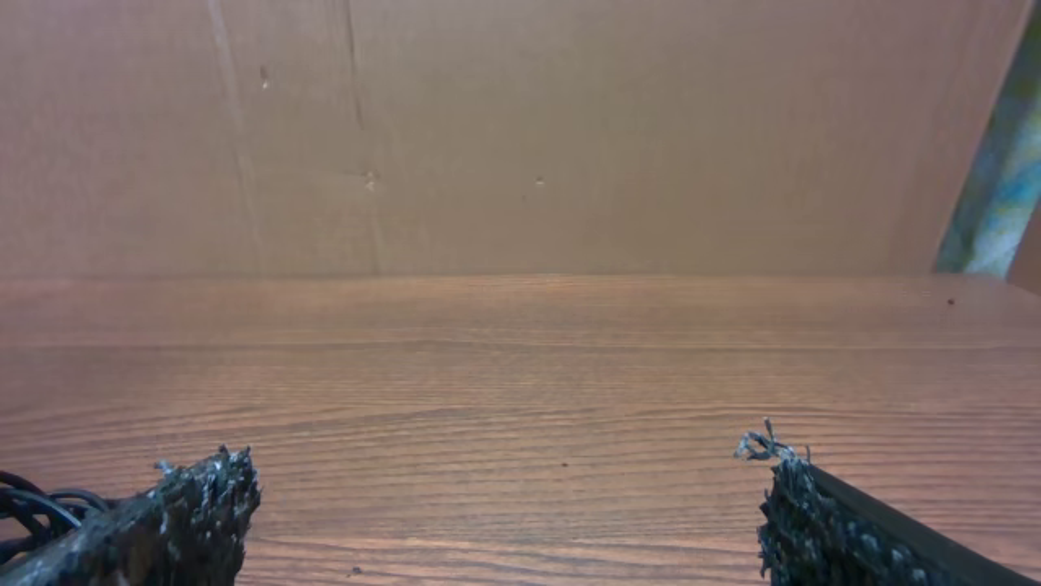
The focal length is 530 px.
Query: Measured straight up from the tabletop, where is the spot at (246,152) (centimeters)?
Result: 14.9
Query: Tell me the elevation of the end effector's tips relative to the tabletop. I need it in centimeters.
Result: 18.4
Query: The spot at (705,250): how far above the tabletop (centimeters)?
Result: 3.0
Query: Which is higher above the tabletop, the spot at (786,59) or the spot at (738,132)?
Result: spot at (786,59)
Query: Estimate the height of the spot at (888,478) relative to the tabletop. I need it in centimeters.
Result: 0.0
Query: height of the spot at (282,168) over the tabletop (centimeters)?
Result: 13.0
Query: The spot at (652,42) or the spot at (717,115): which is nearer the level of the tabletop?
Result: spot at (717,115)
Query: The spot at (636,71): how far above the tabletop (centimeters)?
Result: 22.7
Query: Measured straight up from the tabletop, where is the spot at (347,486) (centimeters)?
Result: 0.0
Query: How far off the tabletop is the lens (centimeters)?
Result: 25.6
